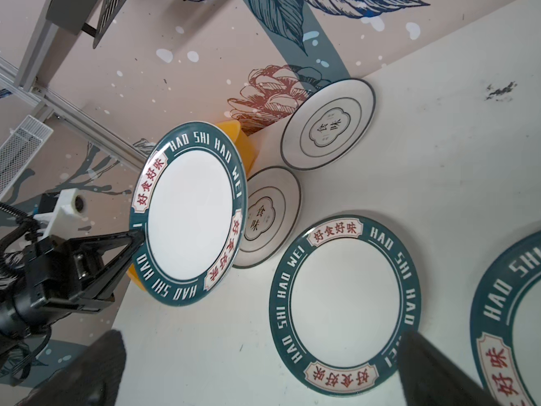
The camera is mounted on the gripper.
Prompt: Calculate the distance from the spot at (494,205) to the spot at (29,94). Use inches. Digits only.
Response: 35.7

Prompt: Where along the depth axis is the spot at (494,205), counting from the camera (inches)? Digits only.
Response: 10.8

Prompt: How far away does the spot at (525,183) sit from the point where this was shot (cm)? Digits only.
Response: 26.6

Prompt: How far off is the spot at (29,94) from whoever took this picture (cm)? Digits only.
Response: 63.1

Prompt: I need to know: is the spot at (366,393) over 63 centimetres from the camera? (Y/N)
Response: N

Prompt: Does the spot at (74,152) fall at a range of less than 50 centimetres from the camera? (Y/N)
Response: N

